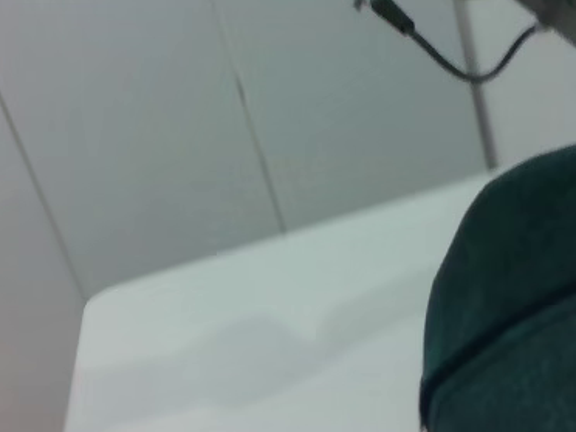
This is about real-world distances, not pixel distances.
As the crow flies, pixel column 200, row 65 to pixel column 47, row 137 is 0.29 m.
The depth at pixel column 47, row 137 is 1.66 m.
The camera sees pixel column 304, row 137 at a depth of 1.72 m.
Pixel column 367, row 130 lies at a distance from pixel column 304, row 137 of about 0.12 m.
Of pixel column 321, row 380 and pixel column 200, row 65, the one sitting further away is pixel column 200, row 65.
